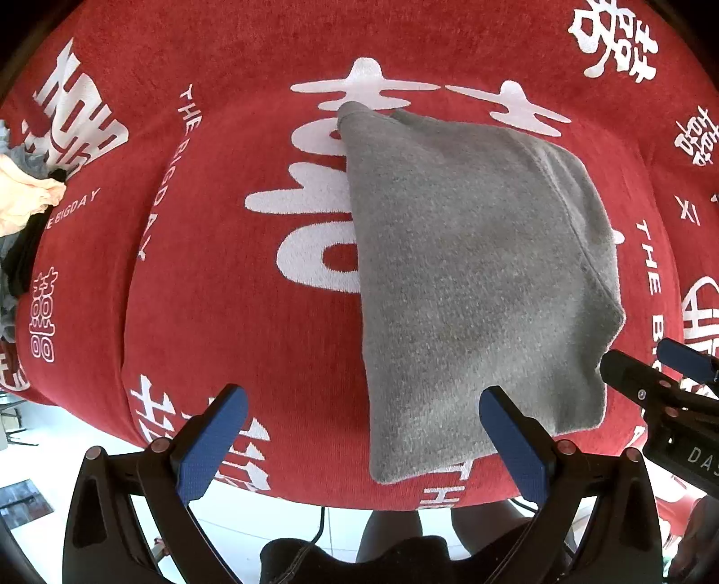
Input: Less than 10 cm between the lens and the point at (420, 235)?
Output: No
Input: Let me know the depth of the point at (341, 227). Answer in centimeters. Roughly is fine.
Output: Approximately 22 cm
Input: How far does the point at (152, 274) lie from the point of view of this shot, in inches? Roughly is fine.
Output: Approximately 9 in
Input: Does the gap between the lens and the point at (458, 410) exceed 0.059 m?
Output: Yes
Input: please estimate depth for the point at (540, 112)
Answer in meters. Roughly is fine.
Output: Approximately 0.24 m
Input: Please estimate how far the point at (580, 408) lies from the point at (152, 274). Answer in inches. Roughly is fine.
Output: Approximately 16 in
